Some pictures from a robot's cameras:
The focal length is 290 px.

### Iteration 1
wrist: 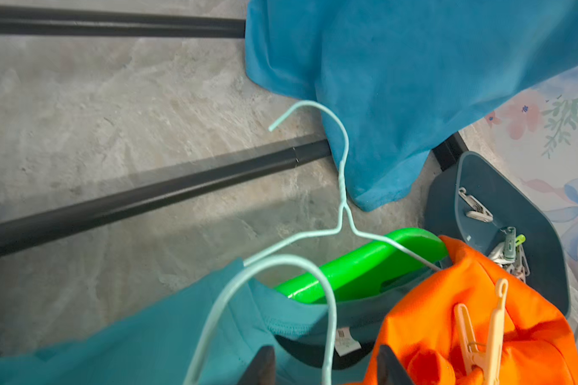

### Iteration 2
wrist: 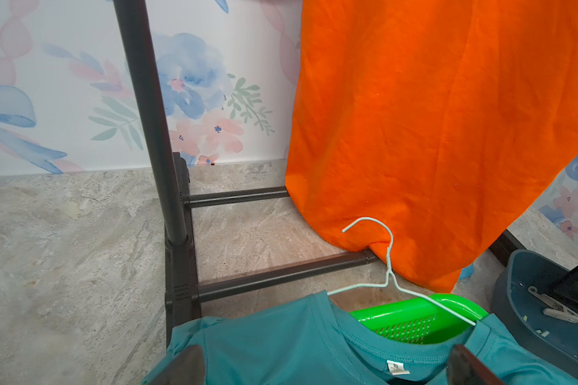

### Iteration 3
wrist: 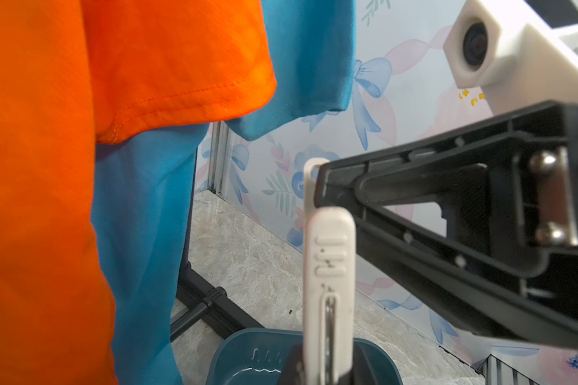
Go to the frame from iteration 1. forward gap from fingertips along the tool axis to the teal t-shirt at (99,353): 15 millimetres.
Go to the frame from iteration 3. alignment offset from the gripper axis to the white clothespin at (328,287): Right by 0 millimetres; up by 34 millimetres.
